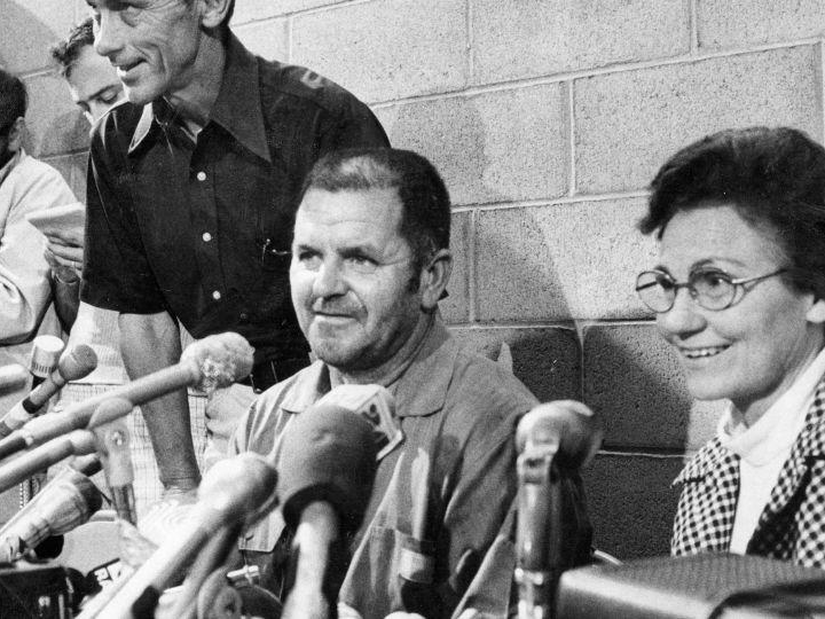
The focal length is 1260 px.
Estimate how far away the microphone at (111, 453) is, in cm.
140.8
